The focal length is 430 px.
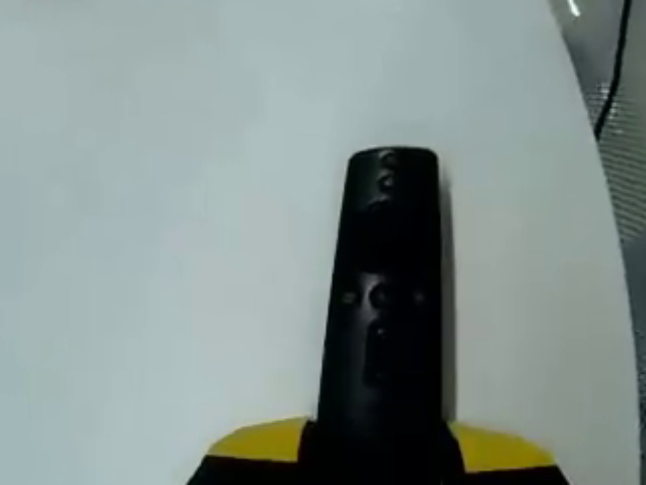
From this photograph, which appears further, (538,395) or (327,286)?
(327,286)

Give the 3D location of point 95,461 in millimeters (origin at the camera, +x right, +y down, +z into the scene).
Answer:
(-90, 84, 130)

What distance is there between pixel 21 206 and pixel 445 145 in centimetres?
24.2

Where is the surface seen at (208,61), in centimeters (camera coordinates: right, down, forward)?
(-7.7, -11.4, 25.0)

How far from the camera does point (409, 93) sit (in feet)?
0.687

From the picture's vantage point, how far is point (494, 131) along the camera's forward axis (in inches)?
7.46

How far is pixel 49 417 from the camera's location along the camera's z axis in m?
0.141

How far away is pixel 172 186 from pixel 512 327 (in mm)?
162

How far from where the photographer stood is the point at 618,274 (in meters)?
0.142

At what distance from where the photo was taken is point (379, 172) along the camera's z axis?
5.48 inches

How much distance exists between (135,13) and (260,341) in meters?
0.328

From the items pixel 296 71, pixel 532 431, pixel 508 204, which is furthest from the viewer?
pixel 296 71

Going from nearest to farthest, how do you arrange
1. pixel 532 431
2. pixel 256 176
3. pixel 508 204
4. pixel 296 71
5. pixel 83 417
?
pixel 532 431
pixel 83 417
pixel 508 204
pixel 256 176
pixel 296 71

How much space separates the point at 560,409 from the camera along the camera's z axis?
4.77 inches

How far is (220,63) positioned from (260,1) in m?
0.086

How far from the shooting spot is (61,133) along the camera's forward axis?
23.5cm

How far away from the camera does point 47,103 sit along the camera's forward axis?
26.1 cm

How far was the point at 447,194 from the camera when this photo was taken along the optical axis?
0.173 meters

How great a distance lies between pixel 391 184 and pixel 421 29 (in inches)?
6.51

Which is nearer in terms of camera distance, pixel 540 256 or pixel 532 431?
pixel 532 431

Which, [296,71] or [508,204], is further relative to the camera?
[296,71]

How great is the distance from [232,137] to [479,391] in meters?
0.162

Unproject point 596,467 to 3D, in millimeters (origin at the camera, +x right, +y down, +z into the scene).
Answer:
(89, 80, 107)
